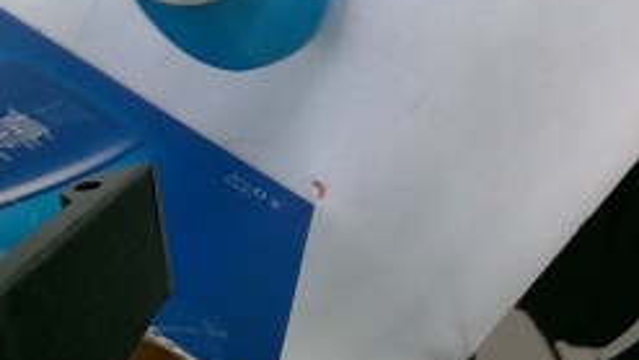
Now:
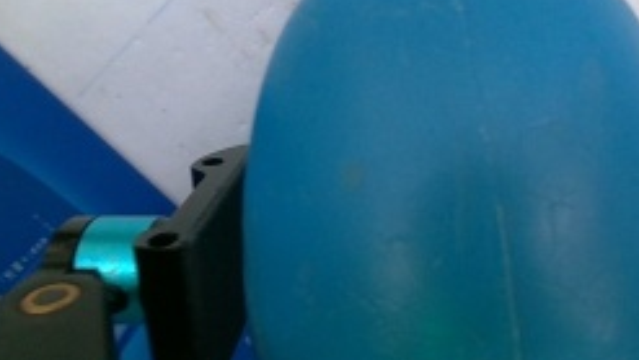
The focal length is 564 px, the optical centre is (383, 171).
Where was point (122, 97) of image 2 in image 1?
[106, 35]
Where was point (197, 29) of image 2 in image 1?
out of view
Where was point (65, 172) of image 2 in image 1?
[71, 79]
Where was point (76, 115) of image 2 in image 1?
[77, 56]
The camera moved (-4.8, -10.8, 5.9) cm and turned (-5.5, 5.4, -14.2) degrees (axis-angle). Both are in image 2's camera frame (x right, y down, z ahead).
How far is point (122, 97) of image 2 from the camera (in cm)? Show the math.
In image 1: (106, 35)
Lens distortion: small
Corrected for the turn = (106, 35) rotated by (5.5, -5.4, 14.2) degrees = (79, -109)
Disparity in y = -109 - 97 = -206 px
Pixels from centre = -109 - 171 = -280 px
Depth = (focal length * move down - pixels from centre * move ahead) / disparity = (564 * (-10.8) - (-280) * 5.9) / (-206) = (-6091.2 - (-1652)) / (-206) = -4439.2 / (-206) = 21.5 cm
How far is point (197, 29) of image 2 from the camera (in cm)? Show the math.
In image 1: out of view, so can't triangulate
Depth ~ 20.3 cm
